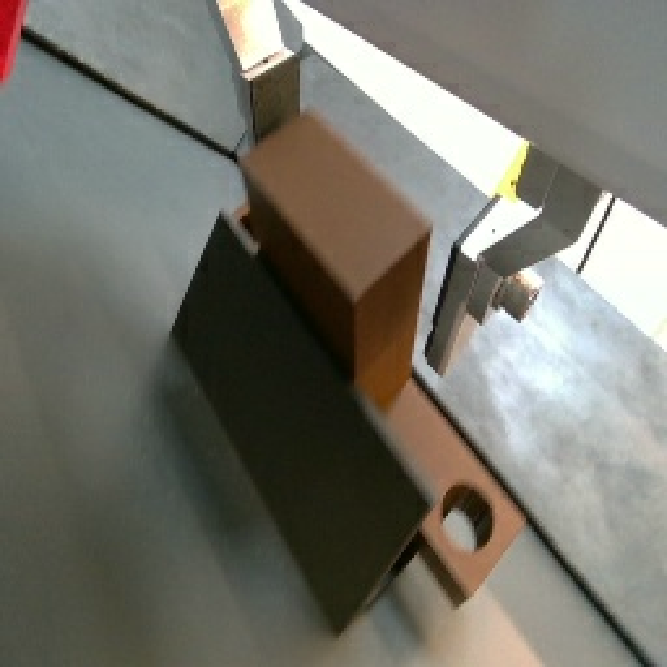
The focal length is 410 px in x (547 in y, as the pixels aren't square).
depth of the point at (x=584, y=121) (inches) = 3.0
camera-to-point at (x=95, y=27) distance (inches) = 14.0
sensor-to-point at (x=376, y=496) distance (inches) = 5.0
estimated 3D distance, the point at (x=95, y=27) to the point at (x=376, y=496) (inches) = 15.7
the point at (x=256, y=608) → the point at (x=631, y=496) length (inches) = 12.7
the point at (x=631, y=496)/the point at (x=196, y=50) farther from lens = point at (x=196, y=50)
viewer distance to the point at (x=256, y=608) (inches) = 4.7
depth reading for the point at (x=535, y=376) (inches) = 14.1
